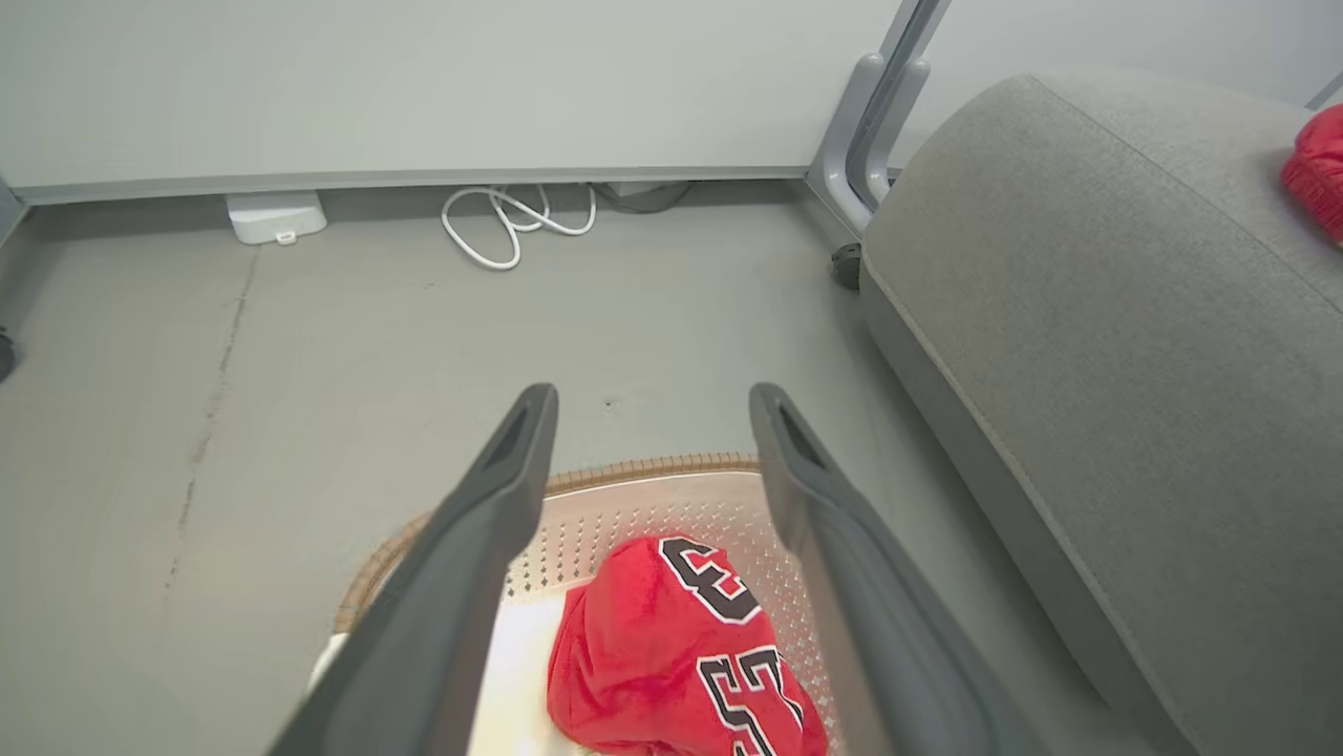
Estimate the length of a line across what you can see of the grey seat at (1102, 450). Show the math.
Physical size ≈ 48.3 cm
Opposite edges: (1102, 72), (1102, 694)
Apparent size = 694 − 72 = 622 px
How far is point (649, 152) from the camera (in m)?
0.64
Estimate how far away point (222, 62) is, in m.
0.43
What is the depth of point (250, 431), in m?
0.43
